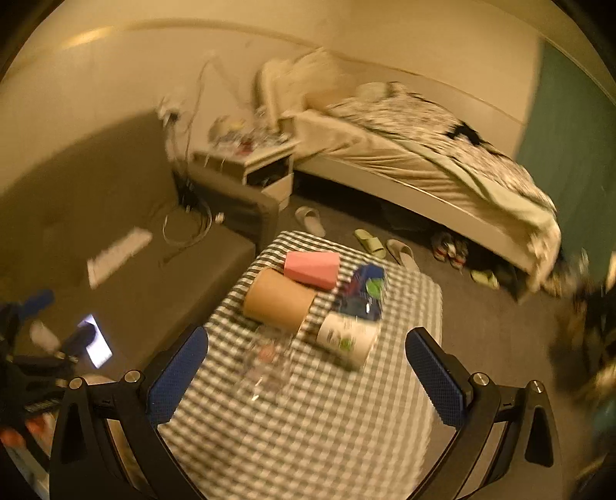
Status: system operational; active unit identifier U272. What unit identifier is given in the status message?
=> U272
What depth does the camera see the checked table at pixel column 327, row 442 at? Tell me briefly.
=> Estimated at 0.8 ft.
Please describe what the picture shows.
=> A gripper is positioned over a checked tabletop holding cups, a pink object and other small items, in a room with a sofa, a bed and footwear on the floor.
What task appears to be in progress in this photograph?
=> Handling tabletop items with a gripper
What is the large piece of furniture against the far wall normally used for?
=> It is a bed, which is normally used for sleeping or resting.
